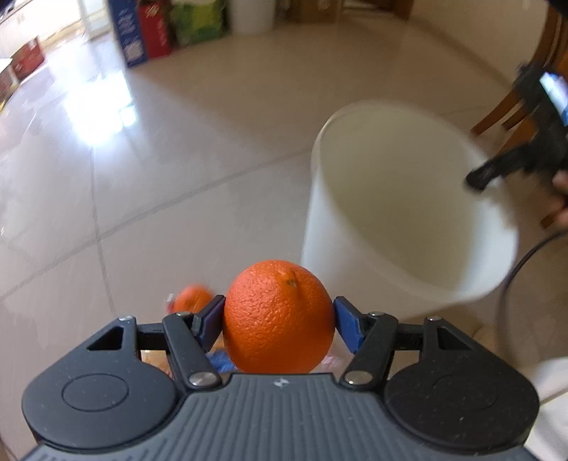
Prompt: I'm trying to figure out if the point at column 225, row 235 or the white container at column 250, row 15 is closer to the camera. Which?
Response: point at column 225, row 235

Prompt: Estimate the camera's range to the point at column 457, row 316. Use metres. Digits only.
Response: 0.433

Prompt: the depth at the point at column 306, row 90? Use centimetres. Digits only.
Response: 73.3

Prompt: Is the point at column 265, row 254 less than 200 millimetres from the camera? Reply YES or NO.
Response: NO

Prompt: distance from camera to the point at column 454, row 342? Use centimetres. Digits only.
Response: 7.4

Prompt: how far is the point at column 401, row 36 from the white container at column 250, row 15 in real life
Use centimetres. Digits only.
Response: 101.2

